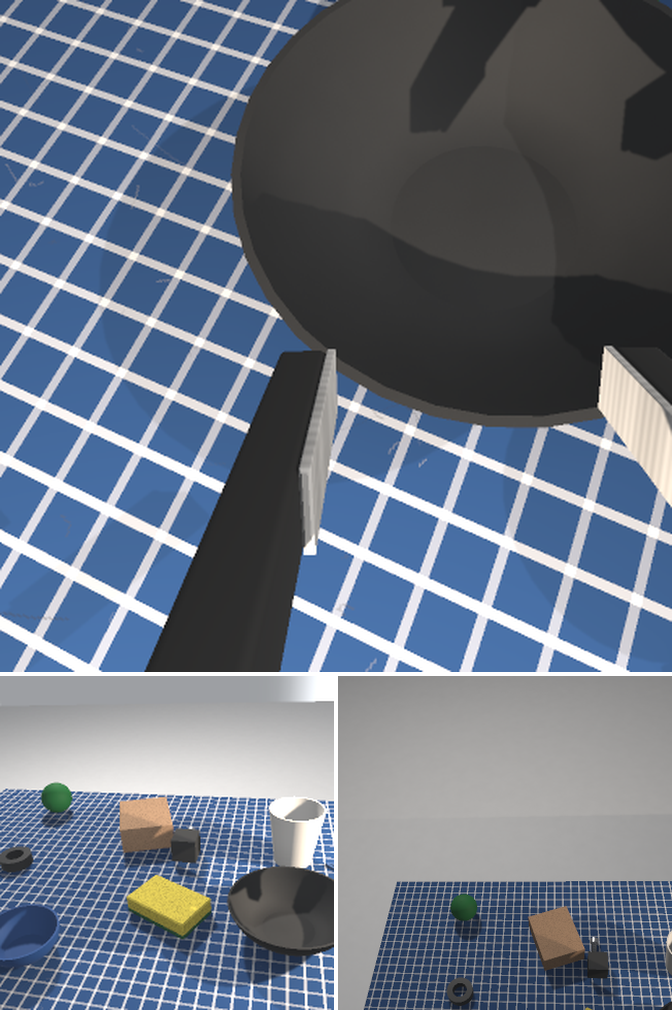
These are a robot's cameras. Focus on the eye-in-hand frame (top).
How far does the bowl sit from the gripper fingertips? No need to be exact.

roughly 0.13 m

